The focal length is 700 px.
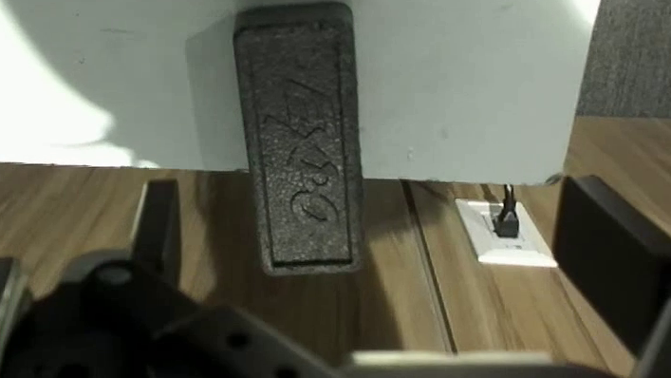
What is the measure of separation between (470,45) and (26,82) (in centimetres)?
21.1

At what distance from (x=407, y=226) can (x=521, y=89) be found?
1.800ft

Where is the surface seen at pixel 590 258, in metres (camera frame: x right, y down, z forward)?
(0.052, 0.014, 0.155)

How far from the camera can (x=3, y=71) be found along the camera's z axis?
32.2cm

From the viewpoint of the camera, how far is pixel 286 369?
0.283 ft

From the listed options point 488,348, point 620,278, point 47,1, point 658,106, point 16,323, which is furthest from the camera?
point 658,106

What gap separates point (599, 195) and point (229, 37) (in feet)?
0.663

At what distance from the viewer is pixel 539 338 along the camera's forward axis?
27.19 inches

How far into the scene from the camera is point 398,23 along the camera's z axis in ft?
1.016

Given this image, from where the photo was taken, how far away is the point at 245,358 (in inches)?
3.43

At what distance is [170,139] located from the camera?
1.096ft

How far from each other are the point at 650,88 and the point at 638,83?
0.91 inches

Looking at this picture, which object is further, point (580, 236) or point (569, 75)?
point (569, 75)

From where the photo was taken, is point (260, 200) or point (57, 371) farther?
point (260, 200)

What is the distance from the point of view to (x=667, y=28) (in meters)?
1.186

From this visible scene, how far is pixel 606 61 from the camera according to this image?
1.207 m

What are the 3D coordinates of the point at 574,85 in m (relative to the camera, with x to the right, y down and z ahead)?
(0.105, -0.046, 0.323)

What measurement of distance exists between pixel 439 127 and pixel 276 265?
3.94 inches

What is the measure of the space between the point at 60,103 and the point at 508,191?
64.8 centimetres

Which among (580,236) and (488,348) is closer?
(580,236)

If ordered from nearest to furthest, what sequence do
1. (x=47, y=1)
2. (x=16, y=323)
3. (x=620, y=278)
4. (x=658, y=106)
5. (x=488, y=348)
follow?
(x=16, y=323) → (x=620, y=278) → (x=47, y=1) → (x=488, y=348) → (x=658, y=106)

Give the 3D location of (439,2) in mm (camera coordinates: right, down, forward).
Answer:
(45, -81, 305)

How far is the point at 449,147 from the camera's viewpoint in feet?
1.107
